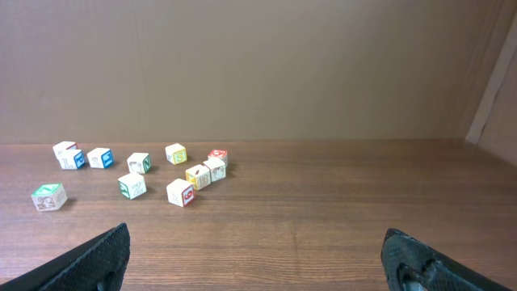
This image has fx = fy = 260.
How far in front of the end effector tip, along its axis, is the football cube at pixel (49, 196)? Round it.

25 cm

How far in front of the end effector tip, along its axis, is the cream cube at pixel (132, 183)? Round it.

29 cm

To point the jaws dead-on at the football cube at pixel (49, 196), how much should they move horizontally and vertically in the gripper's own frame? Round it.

31 cm to the left, 16 cm down

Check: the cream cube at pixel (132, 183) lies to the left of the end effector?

Yes

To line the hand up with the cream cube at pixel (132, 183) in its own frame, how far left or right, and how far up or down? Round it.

20 cm to the left, 16 cm down

